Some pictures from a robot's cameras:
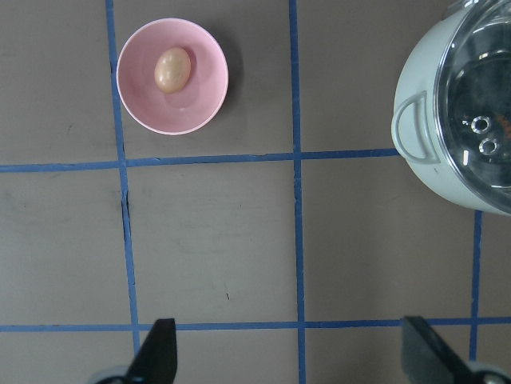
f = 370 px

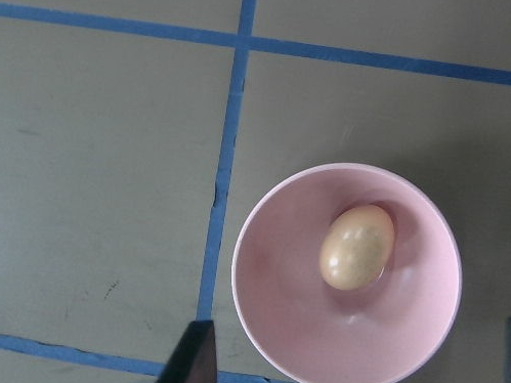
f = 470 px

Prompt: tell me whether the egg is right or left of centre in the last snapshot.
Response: Right

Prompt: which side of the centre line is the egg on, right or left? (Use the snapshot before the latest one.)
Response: Left

